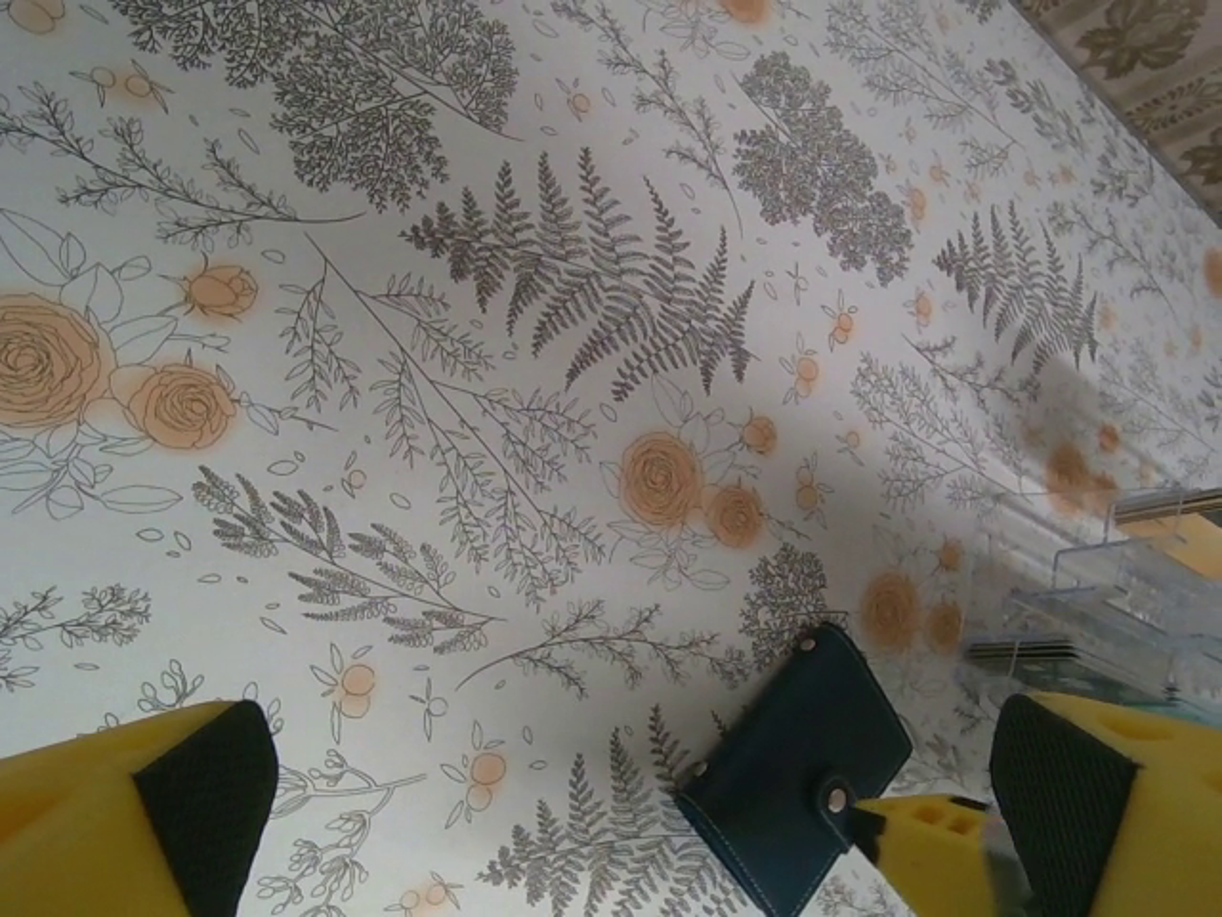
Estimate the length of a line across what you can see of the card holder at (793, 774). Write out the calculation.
Actual size ≈ 10.5 cm
Edges: (726, 869), (876, 680)
Size in pixels = √((876 - 726)² + (869 - 680)²) = 241 px
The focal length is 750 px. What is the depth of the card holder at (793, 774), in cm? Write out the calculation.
Depth = focal length × actual size / size in pixels = 750 × 10.5 / 241 = 32.7 cm
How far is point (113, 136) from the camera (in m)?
0.227
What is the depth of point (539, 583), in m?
0.282
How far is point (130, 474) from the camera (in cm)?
22.2
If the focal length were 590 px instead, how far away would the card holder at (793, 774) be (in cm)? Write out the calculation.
Depth = focal length × actual size / size in pixels = 590 × 10.5 / 241 = 25.7 cm
